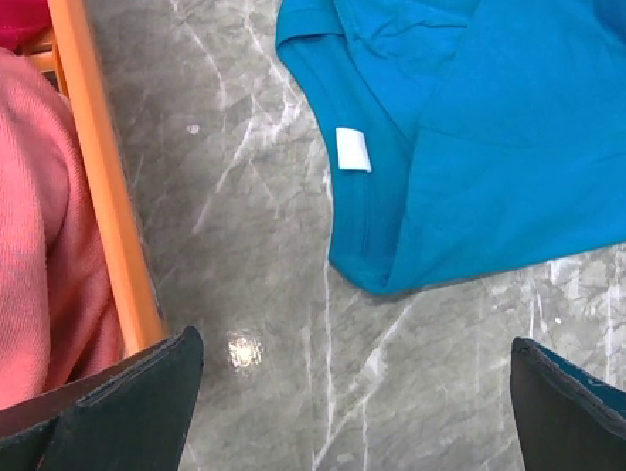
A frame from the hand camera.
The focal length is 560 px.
How far to the side of the end effector does the teal fabric at <537, 122> lie, in centimetres? Positive means right.
11

Please estimate how far the teal fabric at <537, 122> lies ahead of the gripper tips along its pointing axis. [centimetres]
24

